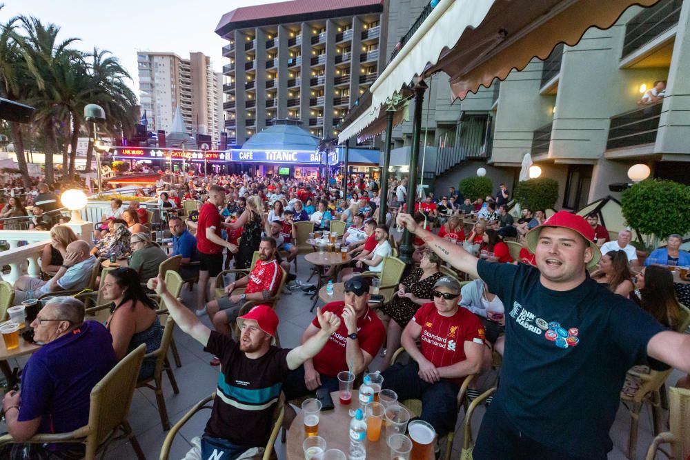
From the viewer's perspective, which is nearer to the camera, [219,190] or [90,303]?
[90,303]

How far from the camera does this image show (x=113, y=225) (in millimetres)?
4988

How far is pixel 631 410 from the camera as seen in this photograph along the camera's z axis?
2.52m

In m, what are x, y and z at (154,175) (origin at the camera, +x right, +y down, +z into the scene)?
(-18.06, -5.16, 29.53)

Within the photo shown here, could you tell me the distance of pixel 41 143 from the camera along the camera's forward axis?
32375 millimetres

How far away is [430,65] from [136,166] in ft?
156

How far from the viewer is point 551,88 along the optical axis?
13.8 metres

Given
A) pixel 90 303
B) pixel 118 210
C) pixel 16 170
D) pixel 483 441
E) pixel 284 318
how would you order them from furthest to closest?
1. pixel 16 170
2. pixel 118 210
3. pixel 284 318
4. pixel 90 303
5. pixel 483 441

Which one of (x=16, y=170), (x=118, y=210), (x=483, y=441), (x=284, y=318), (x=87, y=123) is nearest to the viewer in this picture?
(x=483, y=441)

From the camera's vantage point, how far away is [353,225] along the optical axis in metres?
7.15

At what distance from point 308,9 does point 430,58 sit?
1764 inches

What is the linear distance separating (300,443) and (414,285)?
7.40 feet

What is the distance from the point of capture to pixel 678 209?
231 inches

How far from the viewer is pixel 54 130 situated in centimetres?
1703

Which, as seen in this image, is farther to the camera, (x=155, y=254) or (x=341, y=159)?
(x=341, y=159)

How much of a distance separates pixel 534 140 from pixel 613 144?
437 cm

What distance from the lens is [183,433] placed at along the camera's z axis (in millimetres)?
2584

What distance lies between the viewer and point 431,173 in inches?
766

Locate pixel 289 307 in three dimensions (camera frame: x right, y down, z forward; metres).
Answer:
(-0.90, 1.25, 5.05)

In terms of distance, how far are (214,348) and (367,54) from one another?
41080 millimetres

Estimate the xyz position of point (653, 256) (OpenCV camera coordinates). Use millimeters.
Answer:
(4973, 423, 5035)

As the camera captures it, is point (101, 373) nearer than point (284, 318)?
Yes

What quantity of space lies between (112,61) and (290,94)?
2505 centimetres
